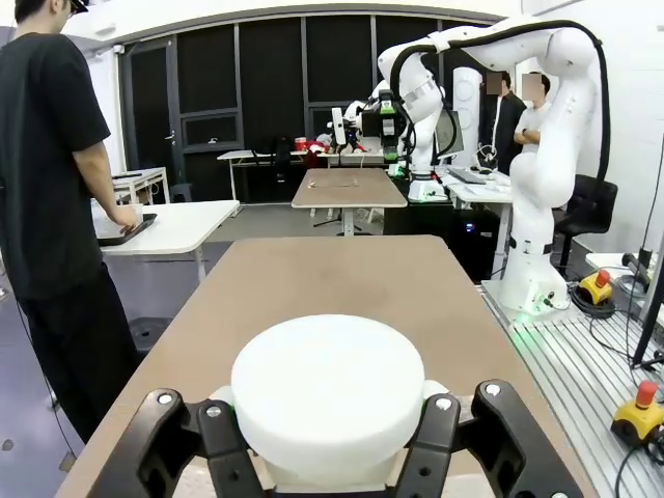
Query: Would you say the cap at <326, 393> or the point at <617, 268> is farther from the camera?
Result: point at <617, 268>
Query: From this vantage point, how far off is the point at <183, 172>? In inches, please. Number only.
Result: 186.5
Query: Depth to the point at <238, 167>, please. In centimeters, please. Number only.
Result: 438.1
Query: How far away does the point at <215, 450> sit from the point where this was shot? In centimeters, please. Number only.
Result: 8.2
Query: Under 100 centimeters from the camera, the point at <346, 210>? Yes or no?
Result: no
